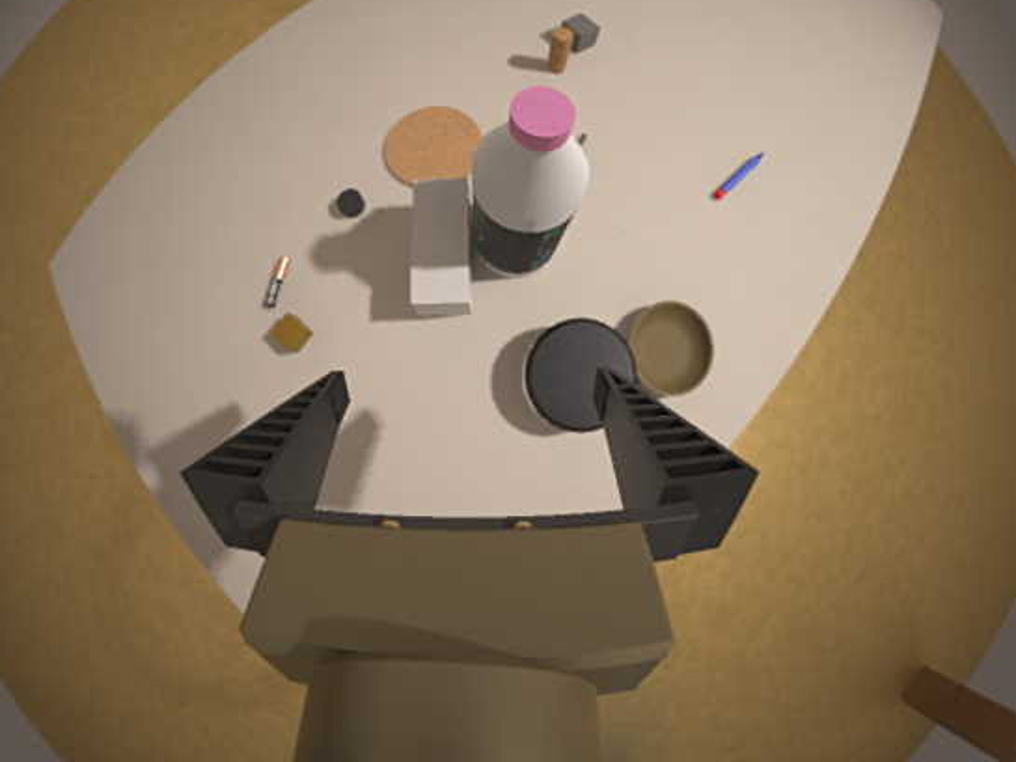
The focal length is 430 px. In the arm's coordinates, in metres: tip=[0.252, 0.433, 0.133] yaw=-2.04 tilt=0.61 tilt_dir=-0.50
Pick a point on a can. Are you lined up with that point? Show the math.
Can: pixel (573, 371)
Where the gripper would land if it went straight down: (475, 386)
Error right in the image ≈ 0.072 m
Error up in the image ≈ 0.009 m
Image right, in the arm's axes = (cos(yaw), sin(yaw)) = (cos(-2.04), sin(-2.04)) = (-0.452, -0.892)
Image up, in the arm's axes = (-sin(yaw), cos(yaw)) = (0.892, -0.452)
Move = error right × image right + error up × image up = 0.072 × (-0.452, -0.892) + 0.009 × (0.892, -0.452) = (-0.025, -0.068) m
Goal = tip + move = (0.252, 0.433) + (-0.025, -0.068) = (0.227, 0.365) m
Distance to move = √((-0.025)² + (-0.068)²) = 0.072 m
Lined up (within 0.02 m)? 0.072 ≥ 0.02, so no
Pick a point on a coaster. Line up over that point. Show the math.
Coaster: pixel (431, 144)
Where the gripper would land if it went straight down: (475, 386)
Error right in the image ≈ -0.038 m
Error up in the image ≈ 0.214 m
Image right, in the arm's axes = (cos(yaw), sin(yaw)) = (cos(-2.04), sin(-2.04)) = (-0.452, -0.892)
Image up, in the arm's axes = (-sin(yaw), cos(yaw)) = (0.892, -0.452)
Move = error right × image right + error up × image up = -0.038 × (-0.452, -0.892) + 0.214 × (0.892, -0.452) = (0.208, -0.063) m
Goal = tip + move = (0.252, 0.433) + (0.208, -0.063) = (0.460, 0.370) m
Distance to move = √(0.208² + (-0.063)²) = 0.217 m
Already lined up (within 0.02 m)? 0.217 ≥ 0.02, so no
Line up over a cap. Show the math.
Cap: pixel (351, 204)
Where the gripper would land if it went straight down: (475, 386)
Error right in the image ≈ -0.104 m
Error up in the image ≈ 0.152 m
Image right, in the arm's axes = (cos(yaw), sin(yaw)) = (cos(-2.04), sin(-2.04)) = (-0.452, -0.892)
Image up, in the arm's axes = (-sin(yaw), cos(yaw)) = (0.892, -0.452)
Move = error right × image right + error up × image up = -0.104 × (-0.452, -0.892) + 0.152 × (0.892, -0.452) = (0.183, 0.024) m
Goal = tip + move = (0.252, 0.433) + (0.183, 0.024) = (0.435, 0.457) m
Distance to move = √(0.183² + 0.024²) = 0.185 m
Already lined up (within 0.02 m)? 0.185 ≥ 0.02, so no
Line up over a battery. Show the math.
Battery: pixel (276, 282)
Where the gripper would land if it went straight down: (475, 386)
Error right in the image ≈ -0.170 m
Error up in the image ≈ 0.087 m
Image right, in the arm's axes = (cos(yaw), sin(yaw)) = (cos(-2.04), sin(-2.04)) = (-0.452, -0.892)
Image up, in the arm's axes = (-sin(yaw), cos(yaw)) = (0.892, -0.452)
Move = error right × image right + error up × image up = -0.170 × (-0.452, -0.892) + 0.087 × (0.892, -0.452) = (0.154, 0.112) m
Goal = tip + move = (0.252, 0.433) + (0.154, 0.112) = (0.406, 0.545) m
Distance to move = √(0.154² + 0.112²) = 0.190 m
Already lined up (within 0.02 m)? 0.190 ≥ 0.02, so no
